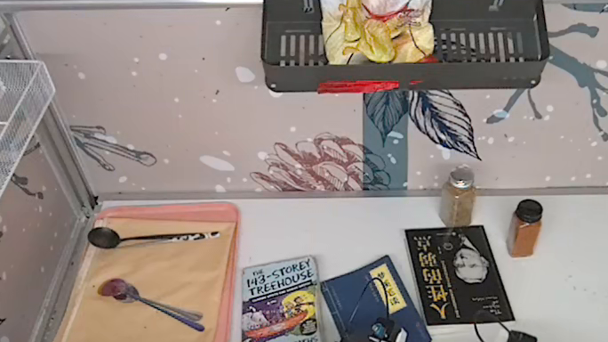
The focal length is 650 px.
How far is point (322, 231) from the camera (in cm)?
116.3
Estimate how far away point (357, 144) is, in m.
1.213
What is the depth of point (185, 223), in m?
1.175
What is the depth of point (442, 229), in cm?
117.8
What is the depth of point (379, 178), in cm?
126.7
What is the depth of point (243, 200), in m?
1.246
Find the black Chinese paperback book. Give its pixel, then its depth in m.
(459, 280), 1.085 m
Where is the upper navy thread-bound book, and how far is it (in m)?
(357, 297), 1.077 m
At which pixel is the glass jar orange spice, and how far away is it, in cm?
(523, 234), 109.7 cm
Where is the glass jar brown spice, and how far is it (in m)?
(459, 203), 1.126 m
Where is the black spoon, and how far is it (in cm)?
(101, 238), 115.1 cm
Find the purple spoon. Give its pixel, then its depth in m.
(116, 288), 1.091 m
